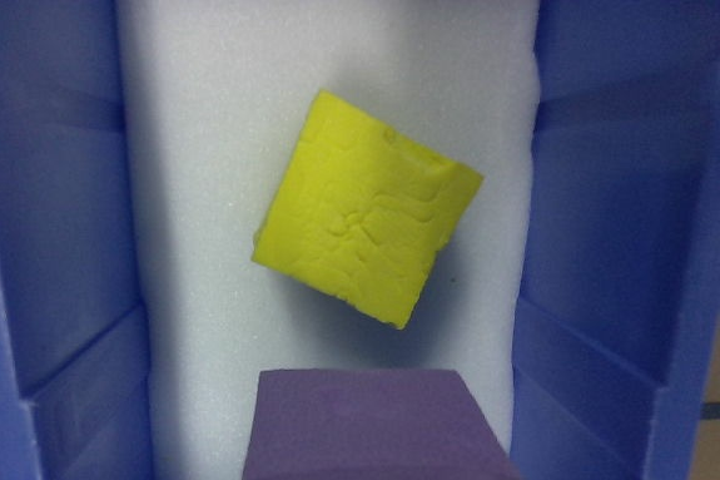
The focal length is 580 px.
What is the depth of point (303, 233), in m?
0.194
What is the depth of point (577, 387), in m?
0.209
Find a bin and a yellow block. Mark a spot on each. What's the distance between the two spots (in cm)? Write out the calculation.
Bin: pixel (617, 303), depth ~ 18.5 cm
Yellow block: pixel (367, 206), depth ~ 19.2 cm
Offset across the image ~ 8.6 cm
Depth offset = 19.2 - 18.5 = 0.7 cm
Distance = sqrt(offset across the image**2 + depth offset**2) = sqrt(8.6**2 + 0.7**2) = 8.6 cm
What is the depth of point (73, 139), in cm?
19.6
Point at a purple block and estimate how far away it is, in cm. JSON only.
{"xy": [378, 473], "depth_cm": 12.1}
